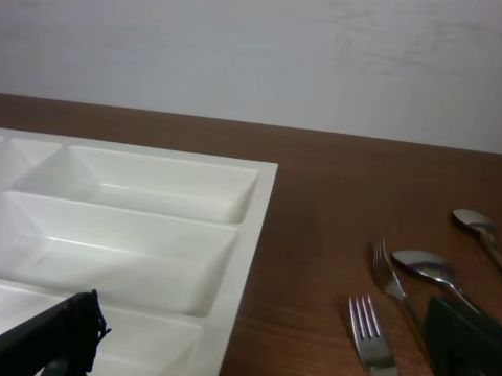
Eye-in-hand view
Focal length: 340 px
Q1. Reading the photo right to left like a line of Arabic text, do you come to the tray at (x=68, y=215) before or after the photo's centre?
(a) before (b) after
A1. b

Q2. Do you disagree or agree: the gripper isn't to the left of the spoon at (x=473, y=219) in the wrist camera image.
(a) agree (b) disagree
A2. b

Q3. If this scene were split into depth-ordered layers for compositing, would the layer for the fork at (x=378, y=359) sit below the layer for the spoon at (x=473, y=219)?
(a) yes (b) no
A3. b

Q4. Picture a shutter sliding up over the image from the bottom. Which gets covered first: the spoon at (x=473, y=219) or the fork at (x=378, y=359)?
(a) the spoon (b) the fork
A4. b

Q5. Tap the spoon at (x=473, y=219) on its right side, camera view. Does the spoon at (x=473, y=219) end up closer or farther, relative to the fork at (x=378, y=359)?
(a) closer (b) farther
A5. a

Q6. Which side of the photo, top or bottom, should a crop start from so that the spoon at (x=473, y=219) disappears before the fork at (x=378, y=359)?
(a) top (b) bottom
A6. a

